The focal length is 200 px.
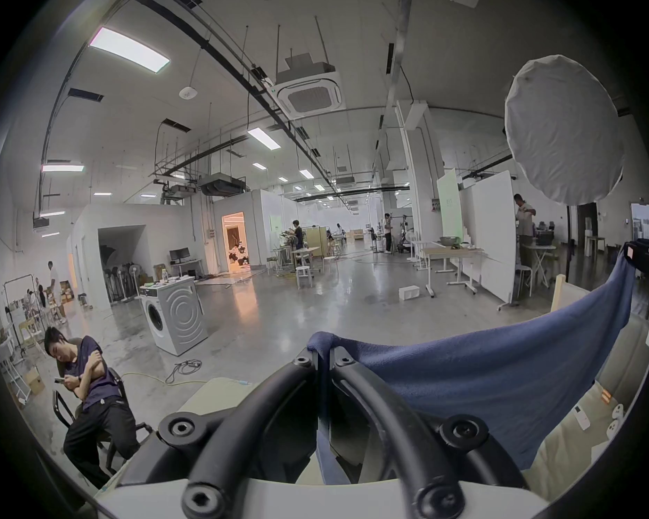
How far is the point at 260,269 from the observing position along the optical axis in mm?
6927

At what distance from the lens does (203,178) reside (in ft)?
18.011

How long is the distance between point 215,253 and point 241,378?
649.5cm

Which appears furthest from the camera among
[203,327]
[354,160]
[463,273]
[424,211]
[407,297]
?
[354,160]

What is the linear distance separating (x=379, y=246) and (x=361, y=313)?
4.544m

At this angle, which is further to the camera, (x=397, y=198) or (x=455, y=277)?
(x=397, y=198)

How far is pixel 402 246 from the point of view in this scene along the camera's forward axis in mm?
6688

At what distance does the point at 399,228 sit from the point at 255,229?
5.109 m

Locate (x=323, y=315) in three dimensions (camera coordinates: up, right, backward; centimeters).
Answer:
(-81.8, -1.7, -278.9)

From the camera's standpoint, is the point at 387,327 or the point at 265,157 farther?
the point at 265,157

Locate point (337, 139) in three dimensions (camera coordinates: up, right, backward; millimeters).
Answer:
(4406, 468, -6433)

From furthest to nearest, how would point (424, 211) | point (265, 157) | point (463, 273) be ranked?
point (265, 157) → point (424, 211) → point (463, 273)

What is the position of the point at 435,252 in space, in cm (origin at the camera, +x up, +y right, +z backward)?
(11.9, 177.6, -285.5)

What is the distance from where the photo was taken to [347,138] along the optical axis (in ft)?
20.792

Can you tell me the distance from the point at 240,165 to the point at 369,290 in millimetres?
6296

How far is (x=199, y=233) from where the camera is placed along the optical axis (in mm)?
6305

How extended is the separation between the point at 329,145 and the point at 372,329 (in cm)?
692.8

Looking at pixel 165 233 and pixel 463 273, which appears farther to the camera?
pixel 165 233

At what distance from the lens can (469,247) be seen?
276.0 cm

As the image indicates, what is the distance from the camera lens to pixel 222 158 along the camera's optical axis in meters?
5.724

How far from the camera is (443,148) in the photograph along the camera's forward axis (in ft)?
17.453

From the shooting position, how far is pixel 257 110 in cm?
355.3

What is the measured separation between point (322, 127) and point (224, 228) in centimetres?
510.7
